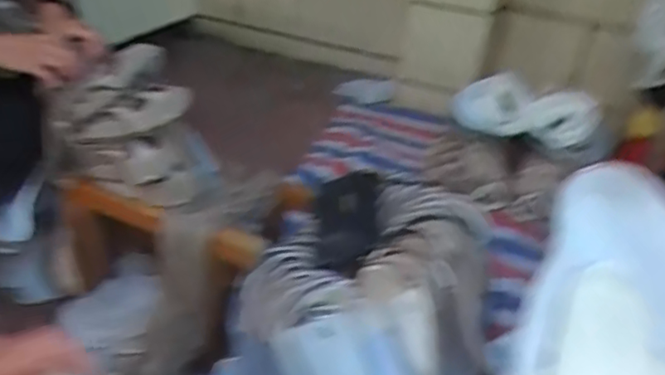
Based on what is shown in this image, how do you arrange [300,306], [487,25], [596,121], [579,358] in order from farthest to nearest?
[487,25] > [596,121] > [300,306] > [579,358]

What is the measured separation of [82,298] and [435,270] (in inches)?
24.76

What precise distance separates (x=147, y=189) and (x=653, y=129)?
1.35 meters

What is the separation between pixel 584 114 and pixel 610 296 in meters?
1.14

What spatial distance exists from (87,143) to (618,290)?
0.77 meters

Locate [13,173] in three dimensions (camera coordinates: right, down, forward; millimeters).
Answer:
(-500, -21, 909)

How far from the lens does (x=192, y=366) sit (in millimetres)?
984

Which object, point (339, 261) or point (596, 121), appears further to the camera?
point (596, 121)

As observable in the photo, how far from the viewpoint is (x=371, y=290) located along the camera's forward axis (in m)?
0.86

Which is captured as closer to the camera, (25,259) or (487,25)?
(25,259)

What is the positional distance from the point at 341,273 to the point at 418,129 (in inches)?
43.09

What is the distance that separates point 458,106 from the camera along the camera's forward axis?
5.031 feet

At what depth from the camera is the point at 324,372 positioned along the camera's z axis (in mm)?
828

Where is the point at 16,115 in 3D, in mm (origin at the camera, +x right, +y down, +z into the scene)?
(-423, -96, 778)

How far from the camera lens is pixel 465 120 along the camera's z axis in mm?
1568

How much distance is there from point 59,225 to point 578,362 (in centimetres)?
83.1

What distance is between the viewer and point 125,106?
0.89 meters

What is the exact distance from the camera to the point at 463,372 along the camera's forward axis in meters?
0.76

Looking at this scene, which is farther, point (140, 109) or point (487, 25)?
point (487, 25)

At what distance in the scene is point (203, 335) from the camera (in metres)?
0.97

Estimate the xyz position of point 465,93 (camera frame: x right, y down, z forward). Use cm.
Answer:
(35.0, -24.8, 152.7)

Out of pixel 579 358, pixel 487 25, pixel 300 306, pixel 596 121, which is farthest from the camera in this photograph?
pixel 487 25

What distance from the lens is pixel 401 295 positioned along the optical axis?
84.4 centimetres
